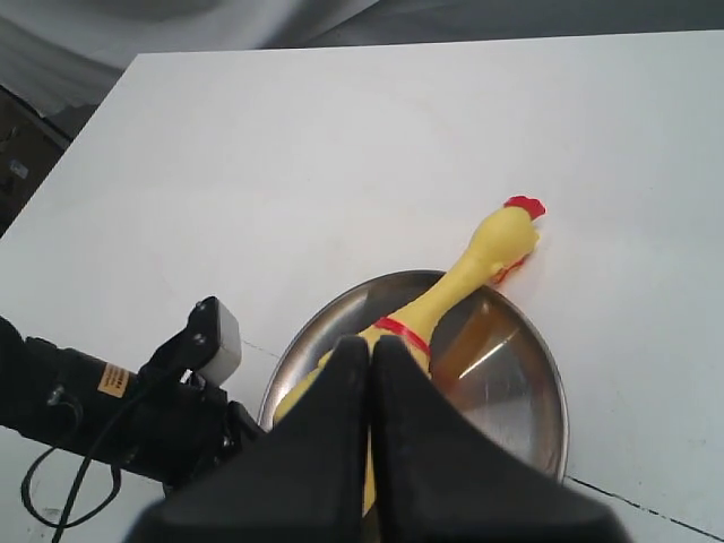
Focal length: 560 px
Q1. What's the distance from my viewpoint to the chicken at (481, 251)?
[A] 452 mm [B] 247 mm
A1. [A]

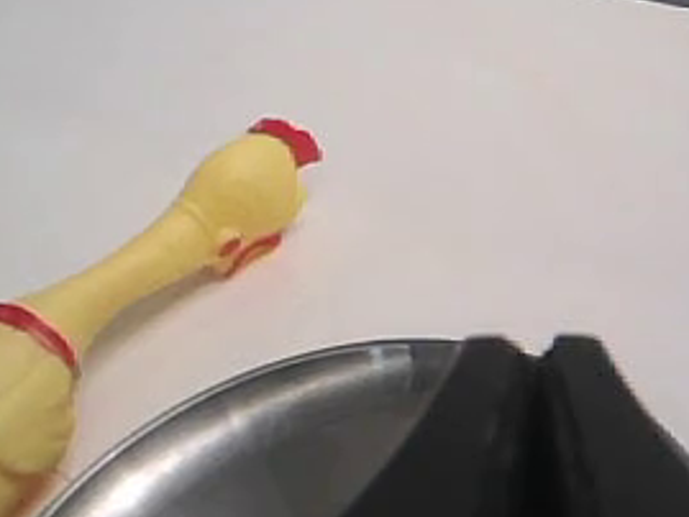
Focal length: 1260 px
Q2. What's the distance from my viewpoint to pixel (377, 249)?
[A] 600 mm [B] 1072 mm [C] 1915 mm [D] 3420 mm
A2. [A]

